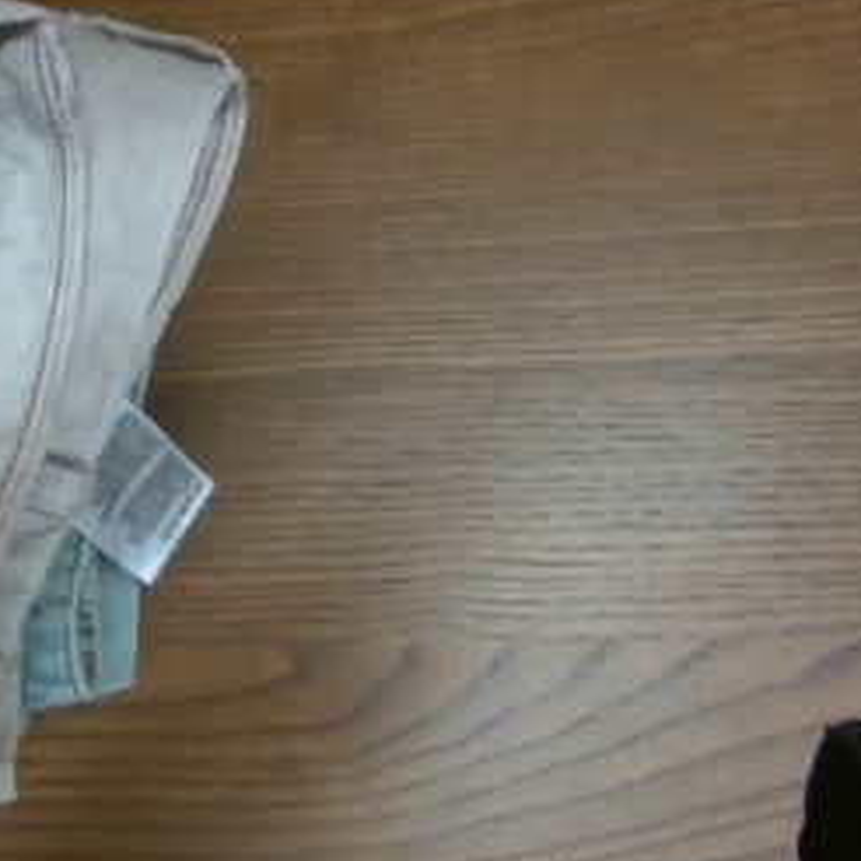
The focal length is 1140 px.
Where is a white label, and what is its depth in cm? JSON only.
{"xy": [148, 495], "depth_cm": 32.8}
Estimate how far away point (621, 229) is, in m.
0.384
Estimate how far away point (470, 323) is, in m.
0.381
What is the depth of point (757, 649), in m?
0.355
